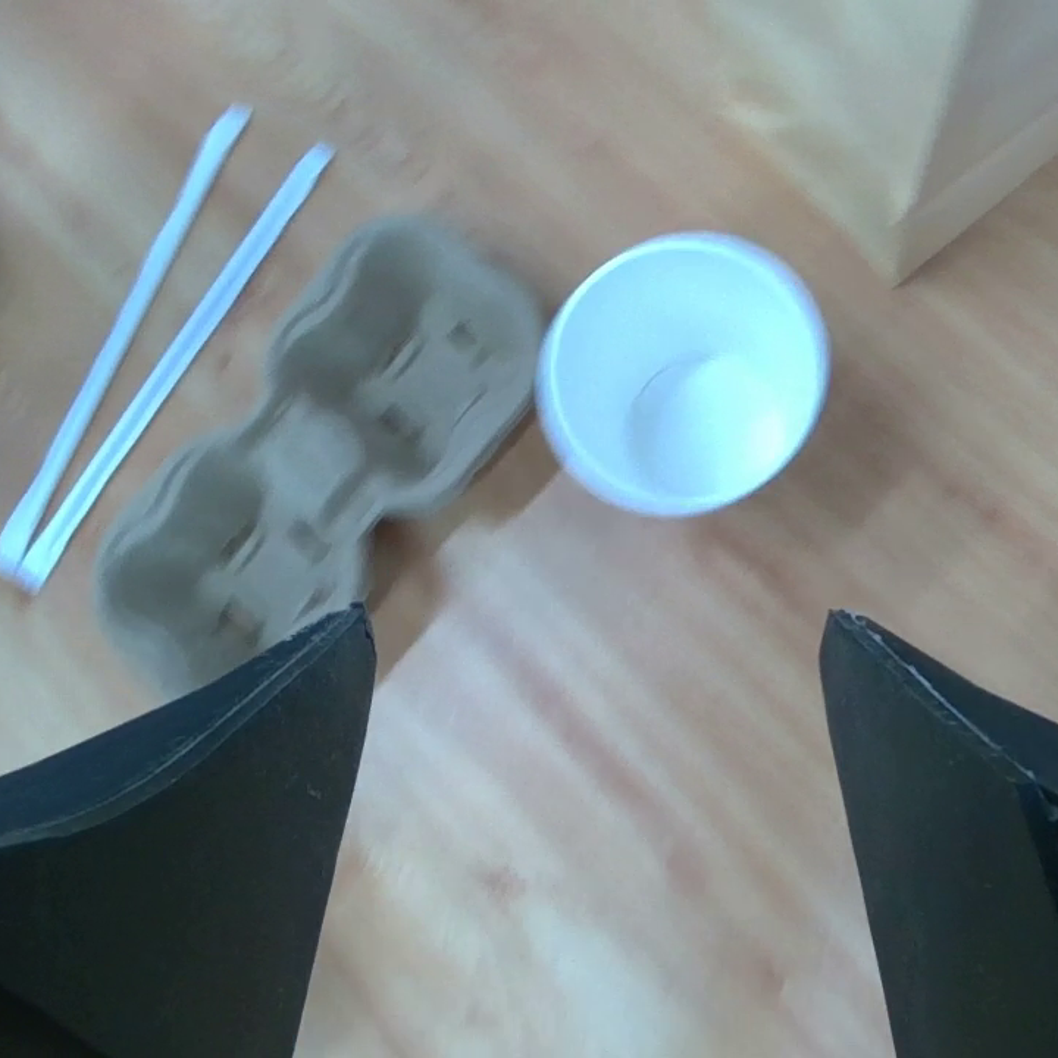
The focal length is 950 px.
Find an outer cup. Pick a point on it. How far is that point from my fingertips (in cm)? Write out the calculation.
Where the fingertips would meet: pixel (593, 635), depth ≈ 14.9 cm
Outer cup: pixel (685, 362), depth ≈ 29.5 cm
Forward = object depth - fingertip depth = 29.5 - 14.9 = 14.6 cm
Right of the fingertips ≈ 2.8 cm
Down from the fingertips ≈ -6.8 cm
Total distance = √(forward² + right² + down²) = √(14.6² + 2.8² + (-6.8)²) = 16.3 cm
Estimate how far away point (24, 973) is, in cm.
6.2
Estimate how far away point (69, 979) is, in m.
0.067
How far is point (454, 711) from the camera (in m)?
0.387
